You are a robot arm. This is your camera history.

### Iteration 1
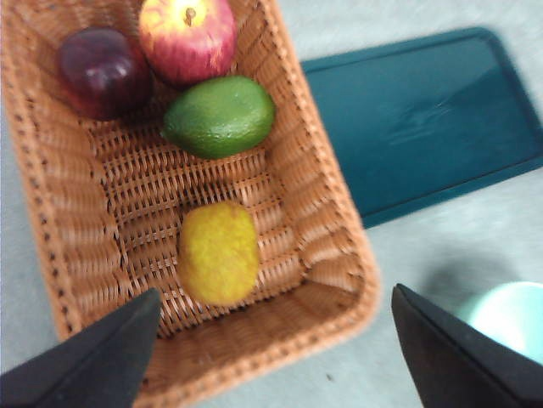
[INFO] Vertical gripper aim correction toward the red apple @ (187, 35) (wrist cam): Up
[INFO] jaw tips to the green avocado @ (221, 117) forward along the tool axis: 166 mm
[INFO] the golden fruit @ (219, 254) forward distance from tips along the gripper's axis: 116 mm

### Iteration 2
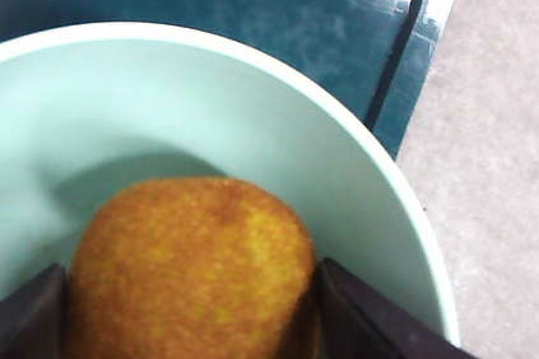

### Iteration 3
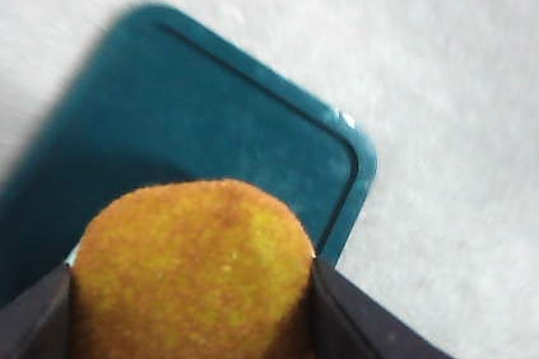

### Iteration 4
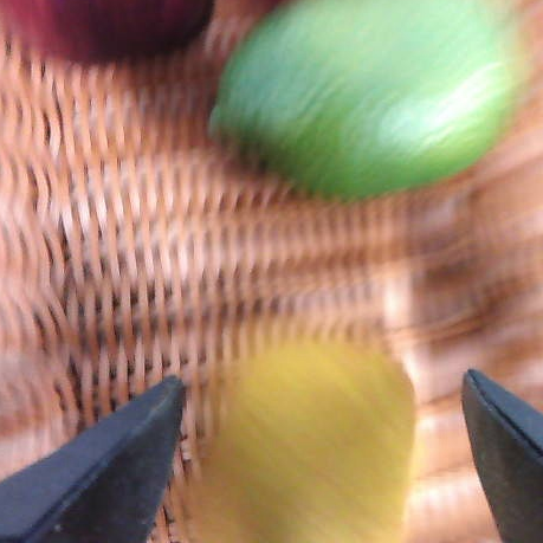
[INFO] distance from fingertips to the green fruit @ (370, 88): 71 mm

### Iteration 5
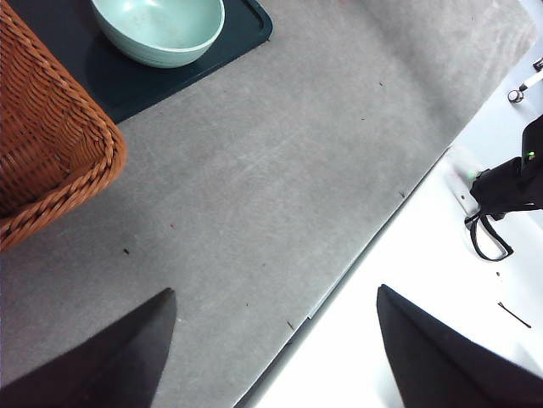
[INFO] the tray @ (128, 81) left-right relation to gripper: Left
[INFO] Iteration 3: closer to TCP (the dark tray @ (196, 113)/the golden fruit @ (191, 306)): The golden fruit
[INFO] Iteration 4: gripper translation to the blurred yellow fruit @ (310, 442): 4 mm to the left, then 7 mm down, then 10 mm back
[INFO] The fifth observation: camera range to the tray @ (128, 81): 370 mm
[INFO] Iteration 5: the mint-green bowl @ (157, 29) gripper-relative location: 127 mm to the left, then 101 mm up, then 337 mm forward
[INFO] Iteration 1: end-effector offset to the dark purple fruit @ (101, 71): 115 mm to the left, then 64 mm up, then 159 mm forward
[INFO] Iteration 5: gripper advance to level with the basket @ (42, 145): 202 mm
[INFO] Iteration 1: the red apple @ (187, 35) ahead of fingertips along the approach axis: 177 mm
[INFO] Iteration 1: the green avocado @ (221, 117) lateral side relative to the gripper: Left
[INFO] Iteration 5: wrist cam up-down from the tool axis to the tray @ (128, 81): 52 mm up
